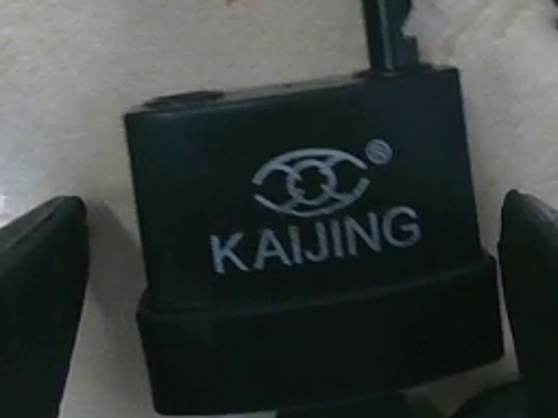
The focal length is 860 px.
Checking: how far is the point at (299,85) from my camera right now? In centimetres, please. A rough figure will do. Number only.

14

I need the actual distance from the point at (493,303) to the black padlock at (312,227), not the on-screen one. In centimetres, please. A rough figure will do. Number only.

3

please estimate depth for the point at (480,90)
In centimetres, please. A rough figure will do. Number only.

15

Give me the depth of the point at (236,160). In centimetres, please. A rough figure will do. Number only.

13

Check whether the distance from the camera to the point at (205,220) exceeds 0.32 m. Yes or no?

no

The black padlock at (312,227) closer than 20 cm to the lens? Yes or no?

yes

